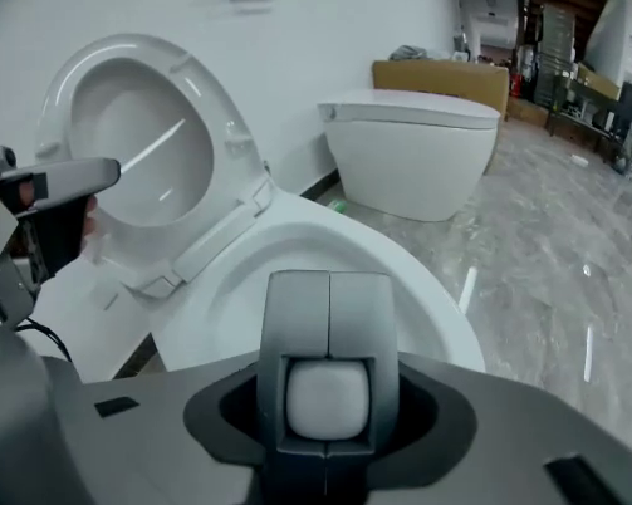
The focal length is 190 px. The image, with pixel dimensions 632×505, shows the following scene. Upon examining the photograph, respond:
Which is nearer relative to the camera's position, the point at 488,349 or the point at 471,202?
the point at 488,349

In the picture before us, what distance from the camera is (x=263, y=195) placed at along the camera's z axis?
1.214 ft

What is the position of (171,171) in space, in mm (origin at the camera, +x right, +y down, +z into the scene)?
(-249, -138, 271)

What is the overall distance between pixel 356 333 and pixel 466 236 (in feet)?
2.807

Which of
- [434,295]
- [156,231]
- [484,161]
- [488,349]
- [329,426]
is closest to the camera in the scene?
[329,426]

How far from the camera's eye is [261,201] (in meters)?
0.370

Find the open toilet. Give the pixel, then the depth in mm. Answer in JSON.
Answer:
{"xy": [300, 239], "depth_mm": 354}

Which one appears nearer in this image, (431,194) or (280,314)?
(280,314)

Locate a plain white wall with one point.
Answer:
[338,5]

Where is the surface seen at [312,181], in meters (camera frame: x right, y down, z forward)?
(-0.023, -0.383, 0.987)

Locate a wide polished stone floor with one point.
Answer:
(553,258)

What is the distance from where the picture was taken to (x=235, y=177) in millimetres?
333

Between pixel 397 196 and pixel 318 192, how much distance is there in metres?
0.467

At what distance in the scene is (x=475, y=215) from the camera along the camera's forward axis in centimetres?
71.5

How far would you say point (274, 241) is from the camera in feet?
1.199

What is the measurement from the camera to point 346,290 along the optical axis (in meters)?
0.082

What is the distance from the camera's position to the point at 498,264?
544 mm

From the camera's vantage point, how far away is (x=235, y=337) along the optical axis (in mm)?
293

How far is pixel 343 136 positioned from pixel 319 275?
2.589 ft

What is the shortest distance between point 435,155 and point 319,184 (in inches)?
25.28
